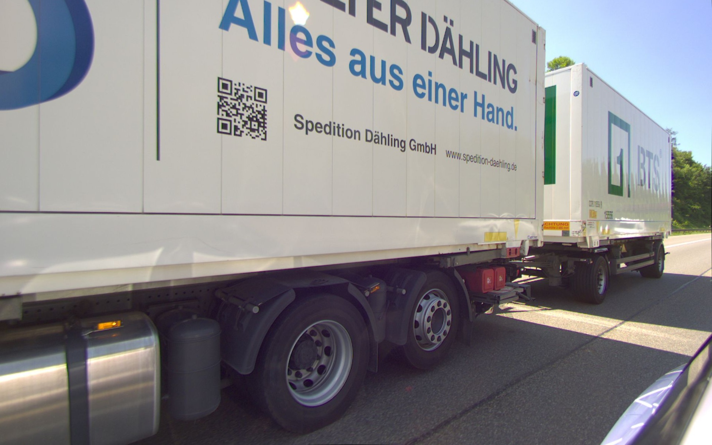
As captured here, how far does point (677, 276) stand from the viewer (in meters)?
10.0

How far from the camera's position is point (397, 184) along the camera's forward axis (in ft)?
10.2

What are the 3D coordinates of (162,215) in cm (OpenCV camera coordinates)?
(-100, -1, 195)

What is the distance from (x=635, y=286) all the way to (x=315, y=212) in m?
9.20

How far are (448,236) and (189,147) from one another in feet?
8.17

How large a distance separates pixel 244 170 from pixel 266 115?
38 cm

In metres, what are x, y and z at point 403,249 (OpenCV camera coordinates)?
(0.46, 0.26, 3.26)

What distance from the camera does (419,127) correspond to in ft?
10.9

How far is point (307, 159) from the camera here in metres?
2.55

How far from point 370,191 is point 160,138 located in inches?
60.2

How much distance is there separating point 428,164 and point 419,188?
0.24m

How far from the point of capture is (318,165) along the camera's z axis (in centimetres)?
261

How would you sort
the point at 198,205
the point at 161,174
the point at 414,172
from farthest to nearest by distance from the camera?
the point at 414,172, the point at 198,205, the point at 161,174

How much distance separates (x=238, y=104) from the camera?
2.21 metres

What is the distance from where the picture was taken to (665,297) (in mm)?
7243

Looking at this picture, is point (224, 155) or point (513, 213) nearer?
point (224, 155)

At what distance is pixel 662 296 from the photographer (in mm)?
7277

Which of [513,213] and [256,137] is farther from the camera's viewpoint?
[513,213]

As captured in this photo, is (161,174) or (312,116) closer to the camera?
(161,174)

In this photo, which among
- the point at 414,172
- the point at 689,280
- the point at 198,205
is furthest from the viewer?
the point at 689,280

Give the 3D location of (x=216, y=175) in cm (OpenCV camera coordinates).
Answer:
(-78, -24, 214)

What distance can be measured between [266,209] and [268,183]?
16 centimetres

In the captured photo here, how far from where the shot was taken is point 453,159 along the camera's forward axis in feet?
12.0
